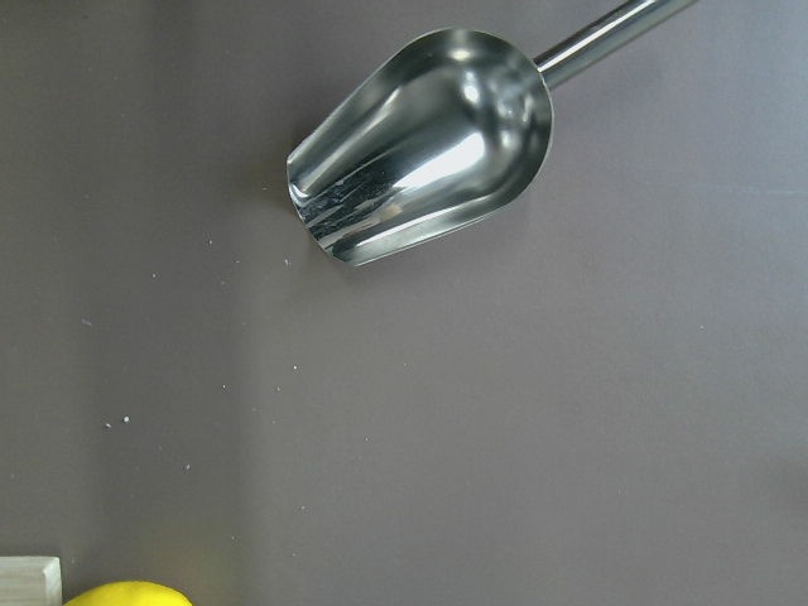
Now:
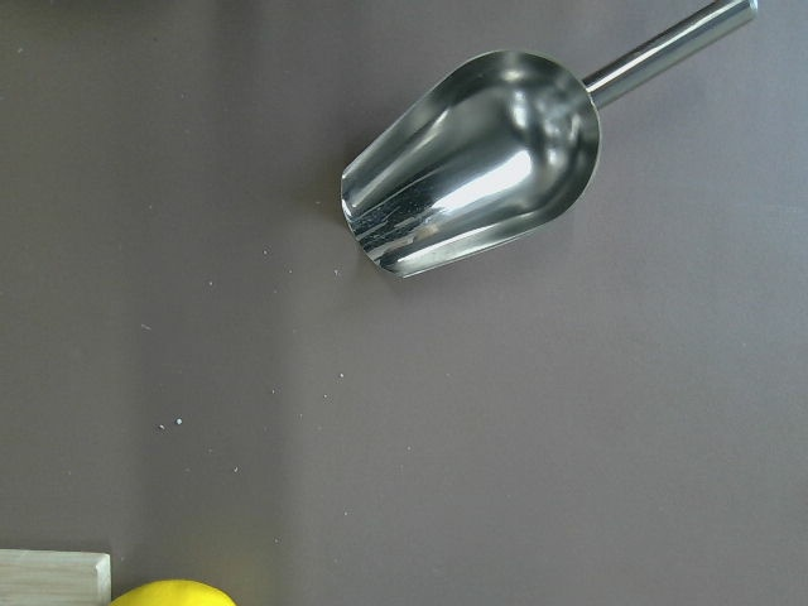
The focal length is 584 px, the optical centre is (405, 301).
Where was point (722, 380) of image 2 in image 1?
[679, 362]
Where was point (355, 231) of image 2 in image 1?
[304, 218]
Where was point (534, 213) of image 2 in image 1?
[489, 197]
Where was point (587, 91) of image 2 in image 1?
[539, 71]
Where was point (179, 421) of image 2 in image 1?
[127, 419]
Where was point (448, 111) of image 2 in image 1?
[399, 91]
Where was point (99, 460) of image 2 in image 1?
[43, 461]
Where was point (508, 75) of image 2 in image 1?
[458, 53]
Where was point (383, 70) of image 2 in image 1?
[330, 48]
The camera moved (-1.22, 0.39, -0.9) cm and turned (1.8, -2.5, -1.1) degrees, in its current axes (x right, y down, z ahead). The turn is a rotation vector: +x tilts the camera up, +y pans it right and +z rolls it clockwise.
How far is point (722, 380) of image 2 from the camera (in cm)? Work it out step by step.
In image 1: (679, 362)
Lens distortion: small
Corrected for the turn = (679, 362) rotated by (-1.8, 2.5, 1.1) degrees = (710, 388)
Parallax in x = 710 − 722 = -12 px
Pixels from centre = 710 − 405 = 305 px
Depth = (focal length × move right − pixels from centre × move ahead) / parallax = (584 × (-1.22) − 305 × (-0.9)) / (-12) = (-712.48 − (-274.5)) / (-12) = -437.98 / (-12) = 36.5 cm
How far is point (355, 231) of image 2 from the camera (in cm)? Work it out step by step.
In image 1: (304, 218)
Lens distortion: small
Corrected for the turn = (304, 218) rotated by (-1.8, 2.5, 1.1) degrees = (332, 235)
Parallax in x = 332 − 355 = -23 px
Pixels from centre = 332 − 405 = -73 px
Depth = (focal length × move right − pixels from centre × move ahead) / parallax = (584 × (-1.22) − (-73) × (-0.9)) / (-23) = (-712.48 − 65.7) / (-23) = -778.18 / (-23) = 33.8 cm
